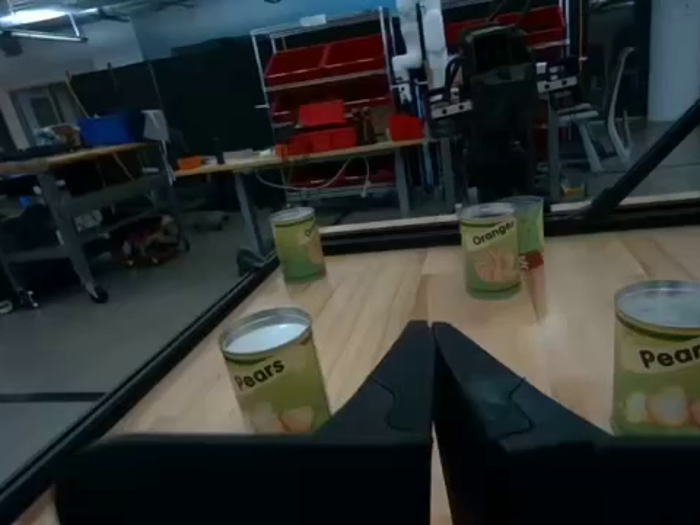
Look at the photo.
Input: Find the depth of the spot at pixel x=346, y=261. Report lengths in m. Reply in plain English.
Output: Approximately 0.76 meters.
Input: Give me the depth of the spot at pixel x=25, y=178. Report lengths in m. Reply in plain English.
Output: Looks like 3.80 meters.
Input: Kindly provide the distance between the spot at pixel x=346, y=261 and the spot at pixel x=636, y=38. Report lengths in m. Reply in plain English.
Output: Just about 5.05 meters.
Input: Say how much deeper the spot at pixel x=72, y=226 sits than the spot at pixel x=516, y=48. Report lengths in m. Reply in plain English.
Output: Depth difference is 3.03 meters.
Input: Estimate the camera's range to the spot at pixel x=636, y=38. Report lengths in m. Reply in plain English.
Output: Around 4.34 meters.
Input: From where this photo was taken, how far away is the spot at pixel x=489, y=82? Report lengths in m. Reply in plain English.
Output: Estimated at 0.50 meters.
